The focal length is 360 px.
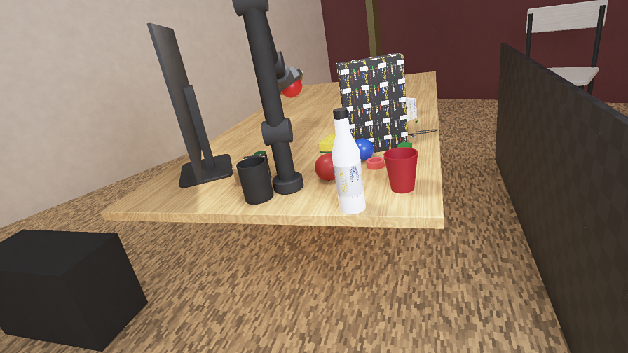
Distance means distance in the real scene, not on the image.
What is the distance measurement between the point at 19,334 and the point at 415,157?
1744mm

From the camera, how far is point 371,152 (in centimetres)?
103.9

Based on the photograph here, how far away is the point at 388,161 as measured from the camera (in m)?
0.822

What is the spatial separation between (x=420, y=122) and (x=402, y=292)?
0.653 metres

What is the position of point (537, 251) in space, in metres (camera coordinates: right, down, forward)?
(0.868, 0.290, 1.392)

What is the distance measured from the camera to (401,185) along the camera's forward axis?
836 millimetres

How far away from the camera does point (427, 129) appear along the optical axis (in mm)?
1223

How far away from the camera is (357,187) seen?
0.775 meters

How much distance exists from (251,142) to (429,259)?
35.44 inches

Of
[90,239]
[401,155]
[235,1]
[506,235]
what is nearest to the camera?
[235,1]

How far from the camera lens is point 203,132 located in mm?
1131

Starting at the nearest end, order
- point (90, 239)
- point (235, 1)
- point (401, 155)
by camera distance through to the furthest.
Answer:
point (235, 1) < point (401, 155) < point (90, 239)

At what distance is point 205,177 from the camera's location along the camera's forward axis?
1121 millimetres

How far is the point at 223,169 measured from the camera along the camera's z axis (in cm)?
115.9

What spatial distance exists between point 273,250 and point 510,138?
1.336 m

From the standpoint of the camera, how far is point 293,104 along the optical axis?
1.972 meters

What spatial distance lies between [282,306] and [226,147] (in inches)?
26.32

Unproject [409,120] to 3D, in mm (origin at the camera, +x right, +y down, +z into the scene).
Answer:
(363, -212, 1361)

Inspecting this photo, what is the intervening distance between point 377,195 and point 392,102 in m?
0.338

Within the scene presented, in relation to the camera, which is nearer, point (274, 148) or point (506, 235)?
point (274, 148)

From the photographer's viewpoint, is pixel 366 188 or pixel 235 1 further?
pixel 366 188

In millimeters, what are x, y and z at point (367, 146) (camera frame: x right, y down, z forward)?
(154, -86, 1031)
